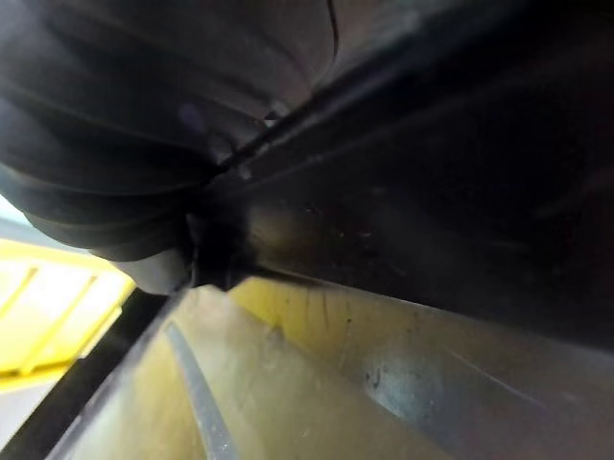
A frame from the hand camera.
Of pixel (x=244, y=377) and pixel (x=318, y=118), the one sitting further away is pixel (x=244, y=377).
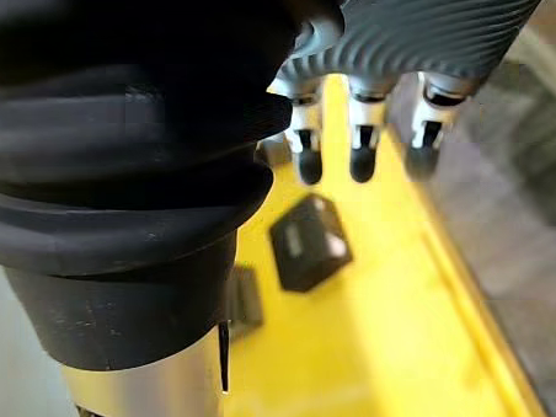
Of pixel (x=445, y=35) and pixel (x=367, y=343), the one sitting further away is pixel (x=367, y=343).
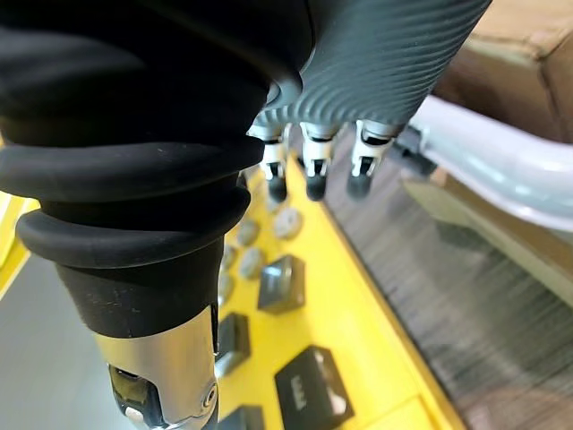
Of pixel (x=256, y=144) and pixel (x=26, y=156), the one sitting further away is pixel (x=256, y=144).
